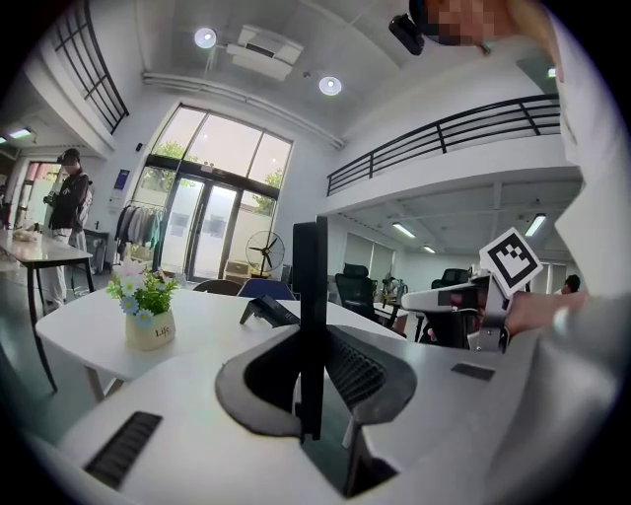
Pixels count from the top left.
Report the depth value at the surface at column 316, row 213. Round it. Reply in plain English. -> Somewhere near 4.1 m.
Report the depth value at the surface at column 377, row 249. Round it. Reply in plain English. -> Somewhere near 5.5 m.
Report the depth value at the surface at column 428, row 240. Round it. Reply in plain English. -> Somewhere near 4.5 m.
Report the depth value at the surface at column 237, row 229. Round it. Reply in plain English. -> Somewhere near 3.4 m.
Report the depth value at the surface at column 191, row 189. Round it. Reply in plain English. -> Somewhere near 2.8 m.
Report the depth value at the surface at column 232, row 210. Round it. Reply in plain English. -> Somewhere near 3.3 m.
